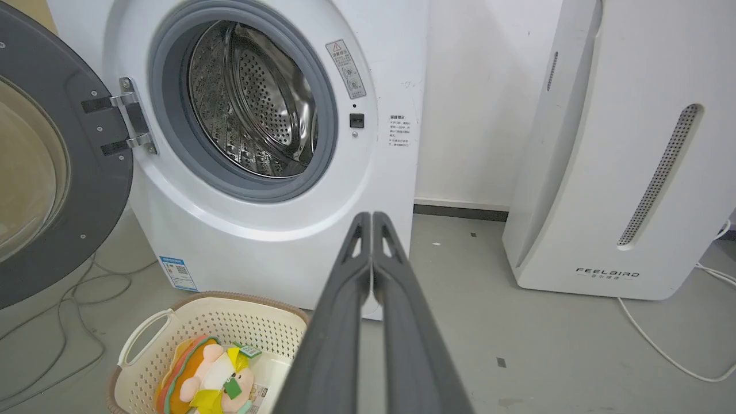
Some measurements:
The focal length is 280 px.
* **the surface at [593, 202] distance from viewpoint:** 56.7 cm
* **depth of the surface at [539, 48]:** 73.9 cm
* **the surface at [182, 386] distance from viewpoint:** 46.5 cm
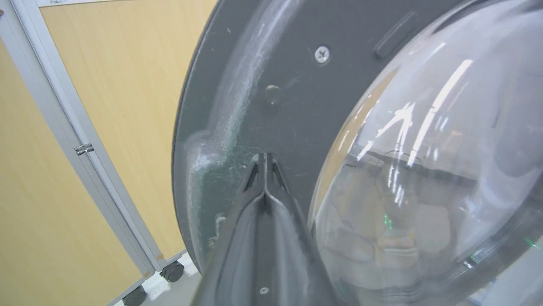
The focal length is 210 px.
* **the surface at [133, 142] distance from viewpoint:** 43.8 cm
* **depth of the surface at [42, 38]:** 32.3 cm
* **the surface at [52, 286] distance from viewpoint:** 41.6 cm
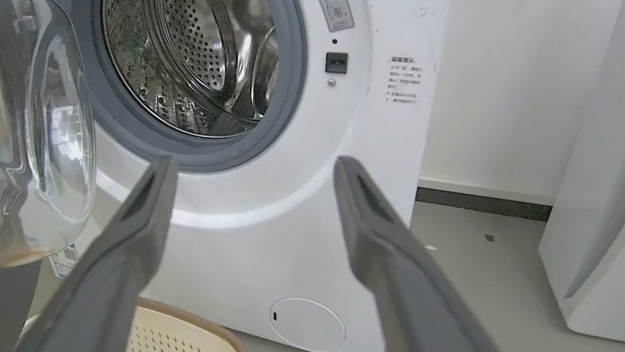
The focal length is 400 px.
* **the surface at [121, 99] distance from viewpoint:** 55.1 cm
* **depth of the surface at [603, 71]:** 66.2 cm
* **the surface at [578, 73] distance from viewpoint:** 82.1 cm
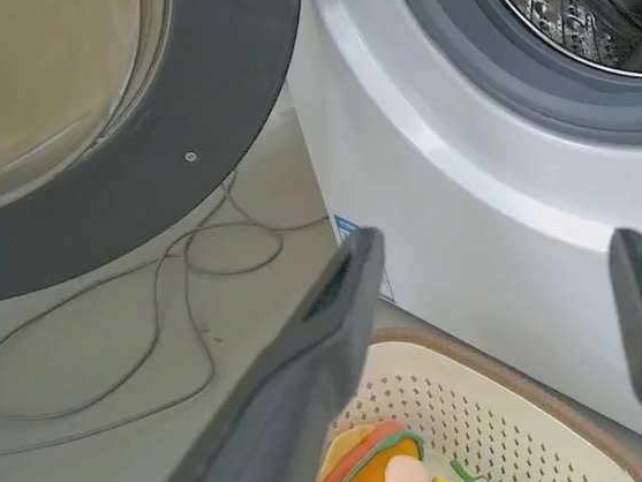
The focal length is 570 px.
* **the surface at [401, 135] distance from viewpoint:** 47.6 cm
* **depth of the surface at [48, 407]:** 75.4 cm
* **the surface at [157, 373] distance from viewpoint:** 75.1 cm
